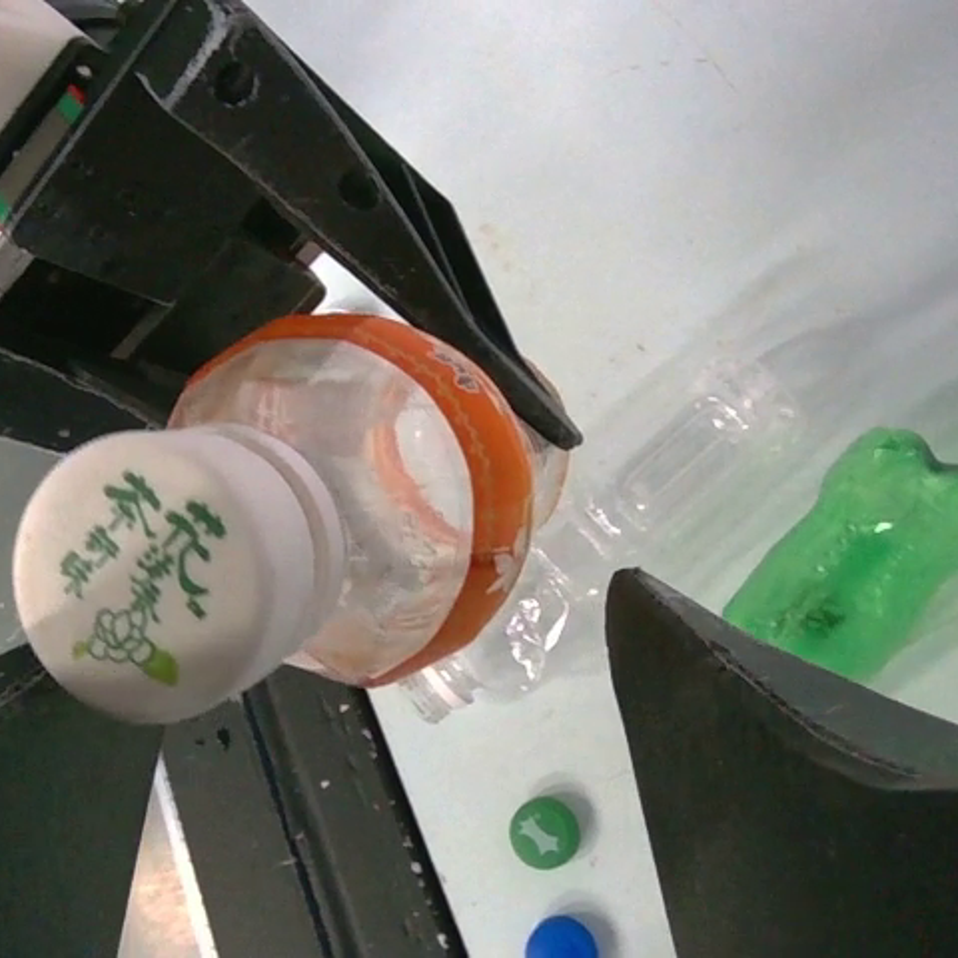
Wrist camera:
If you crop this photo from the bottom edge upward, is the green cap @ (543, 823) the last of the two to be cut away, compared with the green bottle @ (895, 527)?
1: no 2: yes

1

If the gripper traveled in a straight line from the camera to each object, which trip would be longer, the white cap @ (178, 559) or the green cap @ (543, 823)?
1: the green cap 2: the white cap

1

If a sheet were pulled sideways across the picture so it covered the green bottle @ (895, 527) before the white cap @ (178, 559), which side would it come from, right or left?
1: left 2: right

2

In the camera's view, which way would the green cap @ (543, 823) need to slide to line up with the green bottle @ (895, 527): left or right?
1: right 2: left

1

From the camera's viewpoint, should the green cap @ (543, 823) be moved right or left to close the sideways gap to the white cap @ (178, 559)?
1: right 2: left

2

If y coordinates were measured upward from the bottom edge of the photo, which of the white cap @ (178, 559) or the green cap @ (543, 823) would have the smaller y?
1: the white cap 2: the green cap

2

